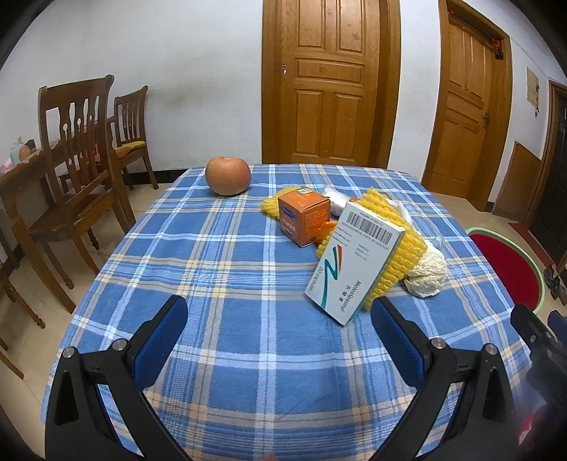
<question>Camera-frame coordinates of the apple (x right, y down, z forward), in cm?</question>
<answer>(-8.1, -9.2, 32.1)</answer>
